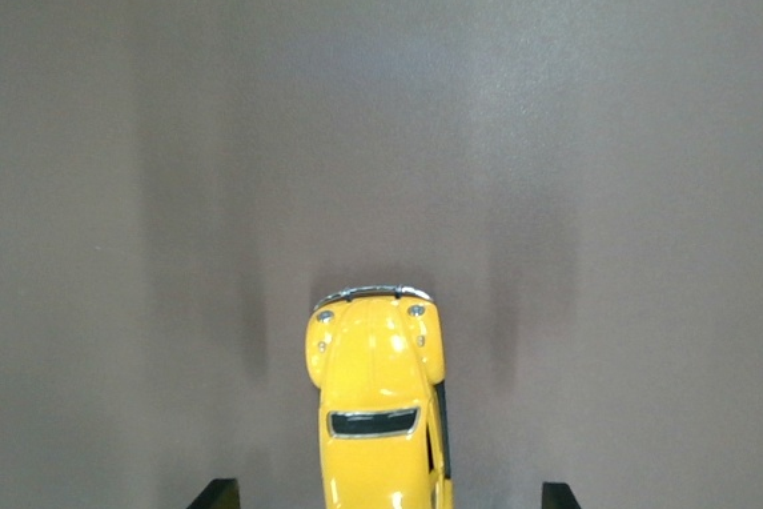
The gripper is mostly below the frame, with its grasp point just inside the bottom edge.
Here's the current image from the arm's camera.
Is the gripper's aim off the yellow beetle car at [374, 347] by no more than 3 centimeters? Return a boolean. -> false
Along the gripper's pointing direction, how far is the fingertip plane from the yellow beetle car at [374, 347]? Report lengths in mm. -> about 7 millimeters
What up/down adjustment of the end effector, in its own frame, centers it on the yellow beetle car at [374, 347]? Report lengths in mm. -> up 46 millimeters
